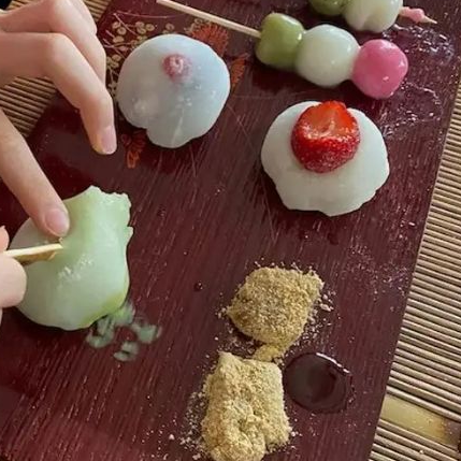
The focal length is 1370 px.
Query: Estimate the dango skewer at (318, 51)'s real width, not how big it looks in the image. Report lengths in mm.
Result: 29 millimetres wide.
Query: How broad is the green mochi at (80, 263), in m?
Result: My estimate is 0.053 metres.
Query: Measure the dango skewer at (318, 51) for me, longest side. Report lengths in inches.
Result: I'd put the dango skewer at (318, 51) at 5.0 inches.
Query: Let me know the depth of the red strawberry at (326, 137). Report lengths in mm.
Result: Roughly 630 millimetres.
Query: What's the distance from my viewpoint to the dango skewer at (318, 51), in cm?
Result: I'd say 67.5 centimetres.
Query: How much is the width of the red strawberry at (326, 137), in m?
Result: Roughly 0.030 metres.
